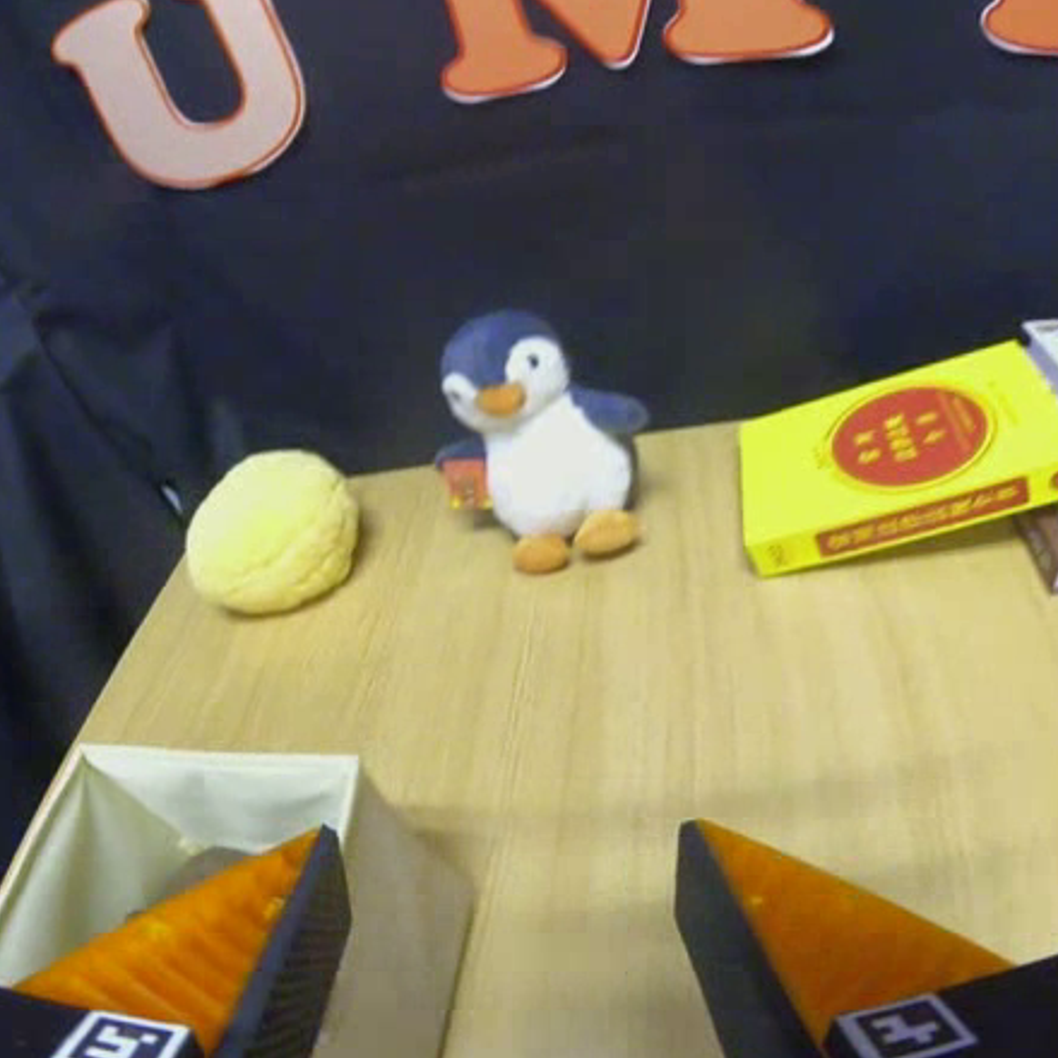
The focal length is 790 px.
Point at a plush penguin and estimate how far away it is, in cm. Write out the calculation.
Pixel: (539, 443)
Edges: (483, 447), (640, 424)
Span in pixels = √((640 - 483)² + (447 - 424)²) = 159 px
True span ≈ 12.9 cm
Distance from the camera = focal length × true span / span in pixels = 790 × 12.9 / 159 = 64.1 cm
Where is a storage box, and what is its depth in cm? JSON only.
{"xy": [186, 828], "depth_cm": 43.2}
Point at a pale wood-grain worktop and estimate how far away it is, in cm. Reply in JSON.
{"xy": [859, 708], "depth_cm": 45.3}
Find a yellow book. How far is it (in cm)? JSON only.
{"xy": [912, 455], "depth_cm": 52.8}
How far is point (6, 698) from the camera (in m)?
0.942
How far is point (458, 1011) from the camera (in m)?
0.361
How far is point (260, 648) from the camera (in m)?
0.670
